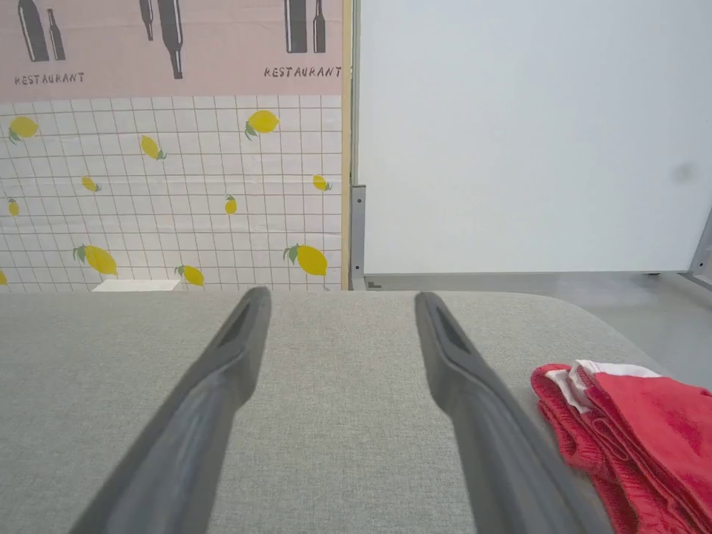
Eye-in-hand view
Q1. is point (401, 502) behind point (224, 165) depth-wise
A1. No

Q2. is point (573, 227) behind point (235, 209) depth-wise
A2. Yes

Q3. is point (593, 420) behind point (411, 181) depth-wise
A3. No

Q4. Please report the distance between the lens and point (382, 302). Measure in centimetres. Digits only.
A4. 45.8

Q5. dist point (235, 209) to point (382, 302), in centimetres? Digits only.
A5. 60.7

